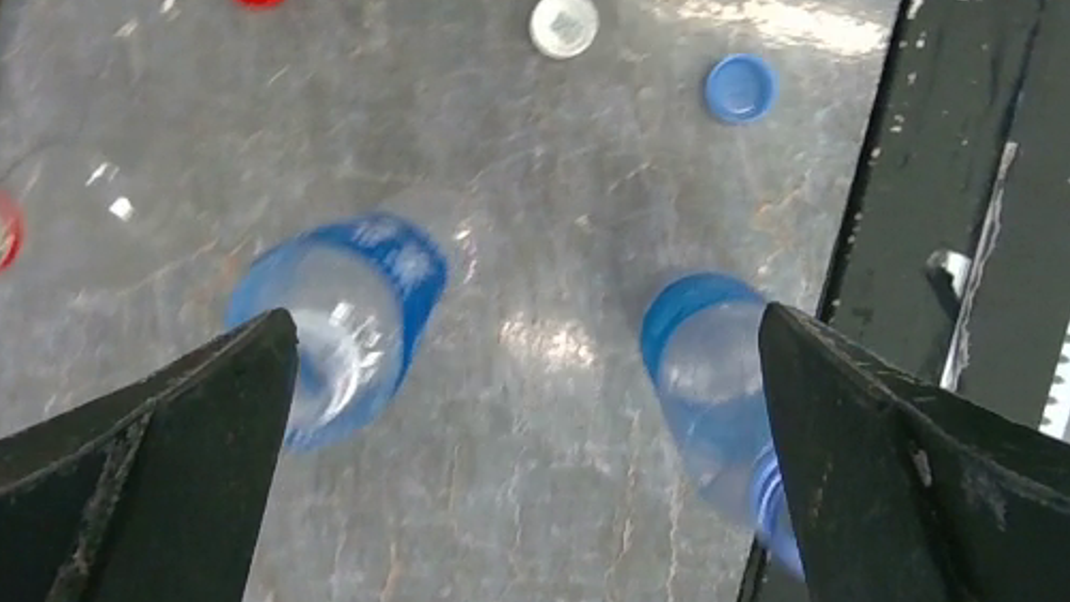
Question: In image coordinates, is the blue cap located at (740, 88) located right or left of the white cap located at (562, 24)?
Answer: Right

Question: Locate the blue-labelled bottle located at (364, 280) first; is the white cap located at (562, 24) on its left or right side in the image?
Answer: Right

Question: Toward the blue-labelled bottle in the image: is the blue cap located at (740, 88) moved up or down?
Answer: Down

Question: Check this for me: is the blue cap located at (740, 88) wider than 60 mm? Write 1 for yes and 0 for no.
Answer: 0

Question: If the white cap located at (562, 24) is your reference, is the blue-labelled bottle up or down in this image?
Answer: Down

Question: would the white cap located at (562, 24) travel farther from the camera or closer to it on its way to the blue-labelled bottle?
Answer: Closer

